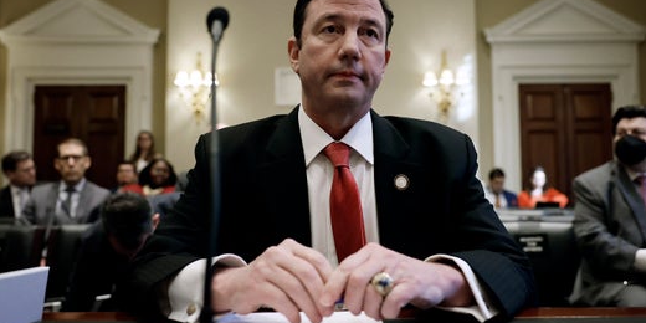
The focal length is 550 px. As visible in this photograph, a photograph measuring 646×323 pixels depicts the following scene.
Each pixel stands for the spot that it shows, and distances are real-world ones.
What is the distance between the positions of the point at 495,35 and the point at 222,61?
340cm

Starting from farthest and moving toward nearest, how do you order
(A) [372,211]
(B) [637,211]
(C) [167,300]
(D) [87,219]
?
(D) [87,219]
(B) [637,211]
(A) [372,211]
(C) [167,300]

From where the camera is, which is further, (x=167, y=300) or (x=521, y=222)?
(x=521, y=222)

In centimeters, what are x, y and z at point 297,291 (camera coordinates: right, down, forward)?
(-4, 19, 82)

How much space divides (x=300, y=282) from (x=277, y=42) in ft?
19.8

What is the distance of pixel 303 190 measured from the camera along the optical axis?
126 cm

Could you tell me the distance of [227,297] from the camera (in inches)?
35.2

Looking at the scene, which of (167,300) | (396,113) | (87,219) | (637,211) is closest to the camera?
(167,300)

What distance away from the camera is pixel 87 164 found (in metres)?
4.40

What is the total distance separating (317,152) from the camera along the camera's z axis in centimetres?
131

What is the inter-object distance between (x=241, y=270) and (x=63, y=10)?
718 centimetres

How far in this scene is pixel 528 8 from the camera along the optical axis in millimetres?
7003

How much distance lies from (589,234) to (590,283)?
0.77ft

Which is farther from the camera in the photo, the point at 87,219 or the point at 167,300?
the point at 87,219

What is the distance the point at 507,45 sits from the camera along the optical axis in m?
7.00

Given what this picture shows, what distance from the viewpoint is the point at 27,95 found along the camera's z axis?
23.2ft

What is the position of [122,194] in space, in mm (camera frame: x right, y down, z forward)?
(-829, 136, 2269)

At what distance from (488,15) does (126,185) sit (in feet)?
16.1

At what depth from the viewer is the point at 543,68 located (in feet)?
23.1

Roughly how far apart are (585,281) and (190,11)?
5530 millimetres

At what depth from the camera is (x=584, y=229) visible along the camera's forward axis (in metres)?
2.47

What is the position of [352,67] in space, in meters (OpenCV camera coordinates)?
(0.06, -0.21, 1.22)

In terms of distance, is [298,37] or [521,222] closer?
[298,37]
